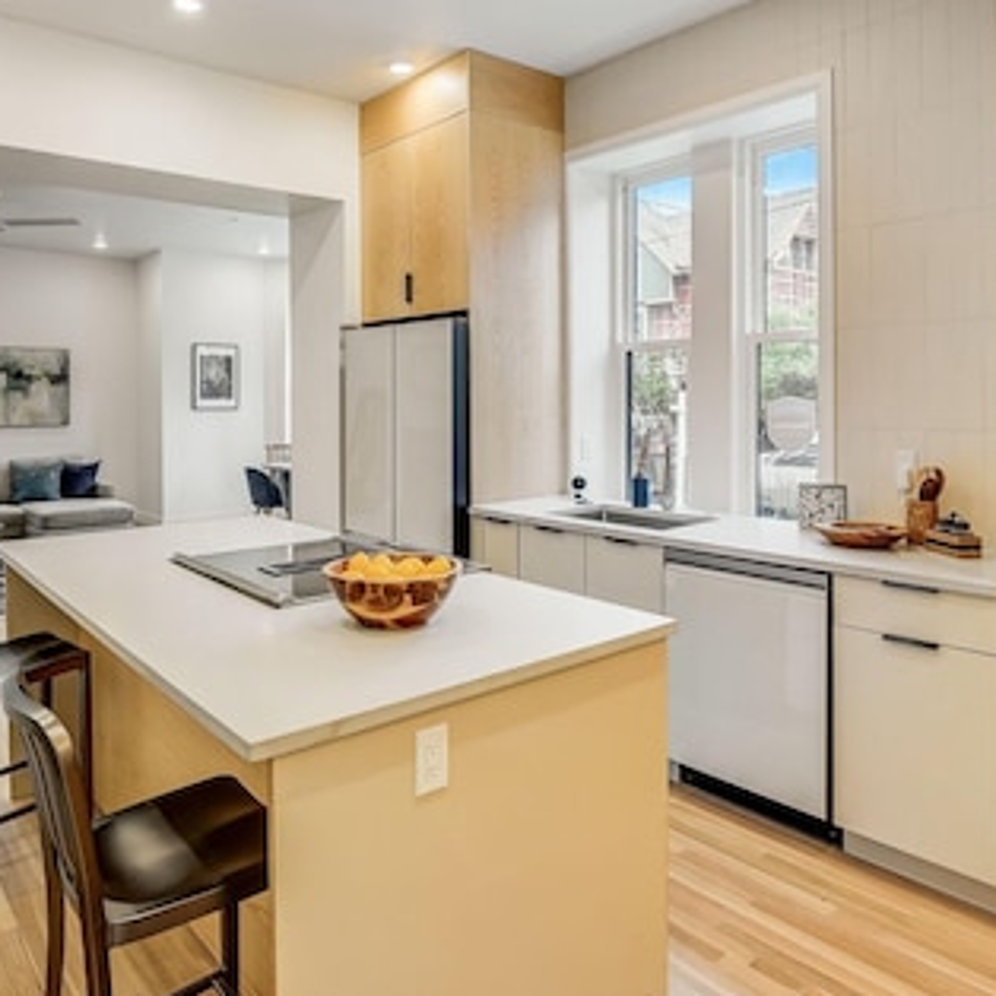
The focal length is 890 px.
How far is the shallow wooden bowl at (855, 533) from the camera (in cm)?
289.5
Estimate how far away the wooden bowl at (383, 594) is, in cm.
189.4
